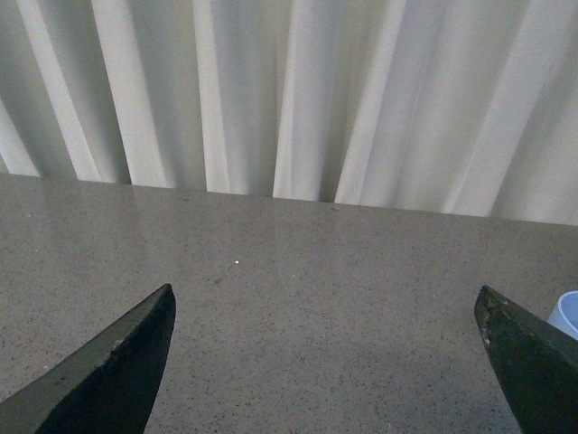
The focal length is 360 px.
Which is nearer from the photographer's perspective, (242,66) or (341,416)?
(341,416)

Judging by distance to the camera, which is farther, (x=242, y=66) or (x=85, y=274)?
(x=242, y=66)

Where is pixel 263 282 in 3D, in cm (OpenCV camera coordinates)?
(-3.5, 8.2, 49.3)

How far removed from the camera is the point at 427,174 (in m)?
0.631

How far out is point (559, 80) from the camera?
0.517m

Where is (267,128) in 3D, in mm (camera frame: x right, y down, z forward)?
(-37, -166, 640)

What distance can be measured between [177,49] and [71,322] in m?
0.440

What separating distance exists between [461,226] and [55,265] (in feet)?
2.135

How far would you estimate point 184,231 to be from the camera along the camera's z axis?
1.962 feet

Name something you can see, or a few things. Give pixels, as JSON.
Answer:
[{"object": "blue cup", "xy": [566, 316]}]

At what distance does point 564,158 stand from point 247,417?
60.5 centimetres

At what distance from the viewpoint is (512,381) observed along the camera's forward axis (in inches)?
3.34

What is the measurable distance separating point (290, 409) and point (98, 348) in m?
0.309

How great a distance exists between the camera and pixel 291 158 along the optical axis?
2.059 ft

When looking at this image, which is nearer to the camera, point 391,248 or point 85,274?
point 85,274

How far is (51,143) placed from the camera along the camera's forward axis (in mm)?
742

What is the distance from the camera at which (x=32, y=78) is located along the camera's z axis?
2.144 feet

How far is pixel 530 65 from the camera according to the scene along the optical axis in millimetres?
495
